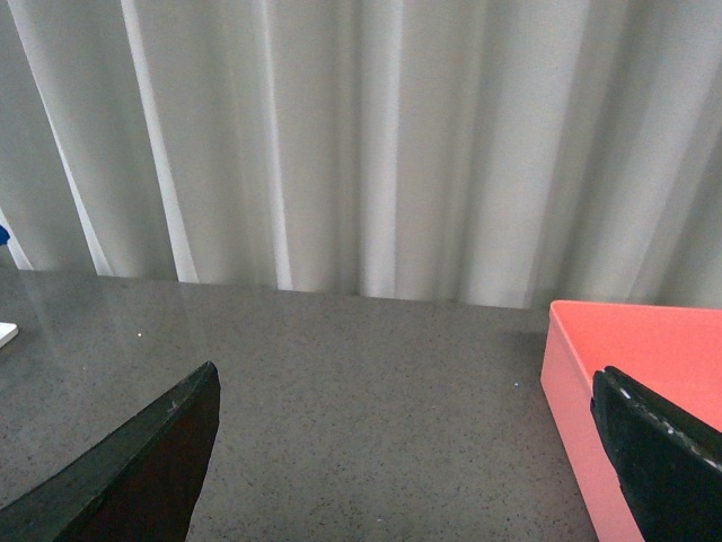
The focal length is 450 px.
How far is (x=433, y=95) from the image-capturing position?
1.766ft

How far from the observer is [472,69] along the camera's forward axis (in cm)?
53.5

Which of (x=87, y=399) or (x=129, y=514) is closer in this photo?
(x=129, y=514)

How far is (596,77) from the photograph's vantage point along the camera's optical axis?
0.521 meters

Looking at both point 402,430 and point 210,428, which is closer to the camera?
point 210,428

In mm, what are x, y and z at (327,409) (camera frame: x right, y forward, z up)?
(-36, 481, -142)

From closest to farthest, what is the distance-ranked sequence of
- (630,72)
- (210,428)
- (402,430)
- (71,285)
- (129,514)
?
(129,514)
(210,428)
(402,430)
(630,72)
(71,285)

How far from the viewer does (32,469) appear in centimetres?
42.0

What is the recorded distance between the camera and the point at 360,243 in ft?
2.192

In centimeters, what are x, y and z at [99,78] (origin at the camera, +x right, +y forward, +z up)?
(-34.8, 59.2, 26.4)

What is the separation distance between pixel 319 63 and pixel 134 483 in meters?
0.558

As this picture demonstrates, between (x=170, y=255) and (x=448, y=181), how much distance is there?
1.493 ft

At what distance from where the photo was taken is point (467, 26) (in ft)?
1.664

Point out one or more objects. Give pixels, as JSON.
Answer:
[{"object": "pink-red bin", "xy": [632, 372]}]

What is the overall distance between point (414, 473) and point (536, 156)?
0.396 meters

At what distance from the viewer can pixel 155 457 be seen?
2.89 inches

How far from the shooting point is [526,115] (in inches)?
20.99

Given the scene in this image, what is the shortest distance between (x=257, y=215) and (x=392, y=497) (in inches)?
17.52
